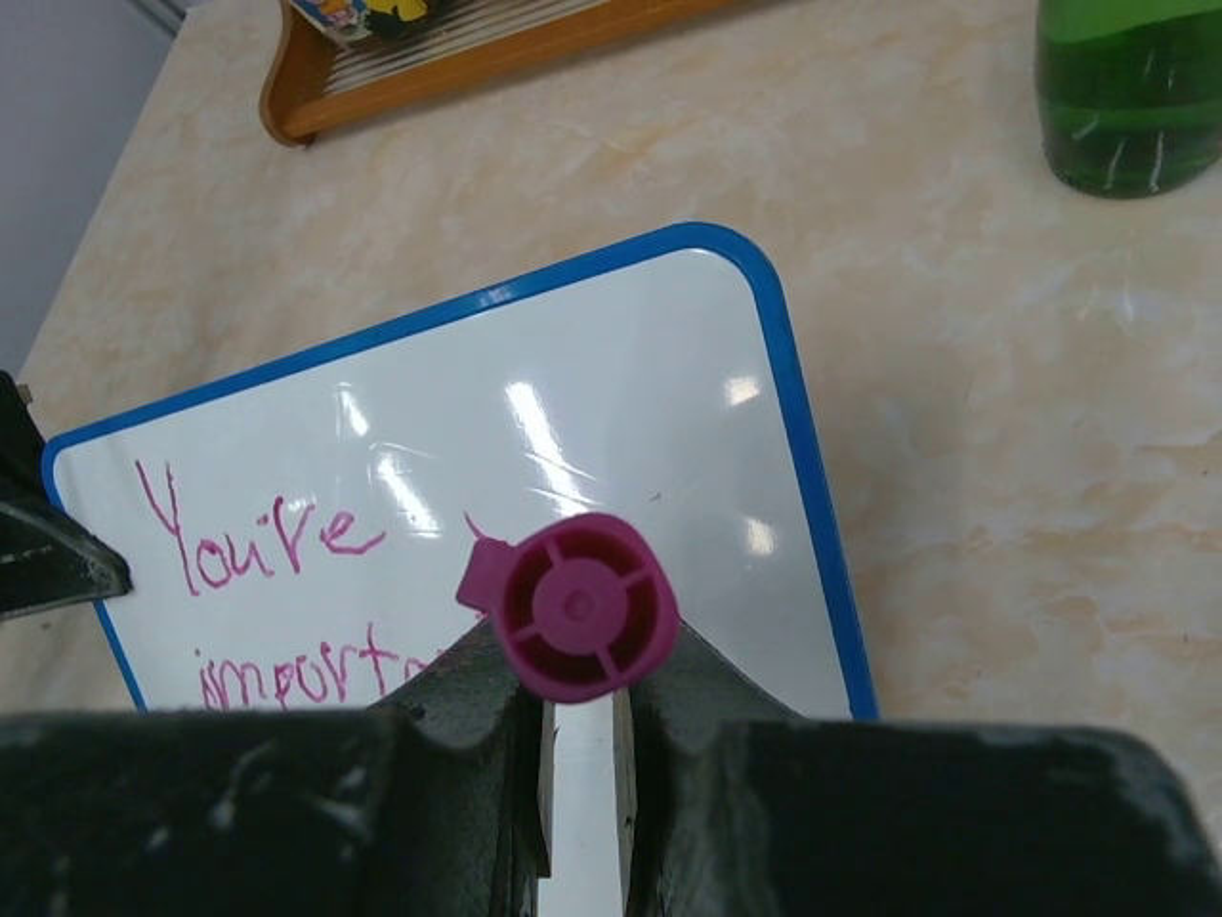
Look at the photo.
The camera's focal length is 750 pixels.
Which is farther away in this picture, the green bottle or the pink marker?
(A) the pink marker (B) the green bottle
B
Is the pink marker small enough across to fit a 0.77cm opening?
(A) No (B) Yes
A
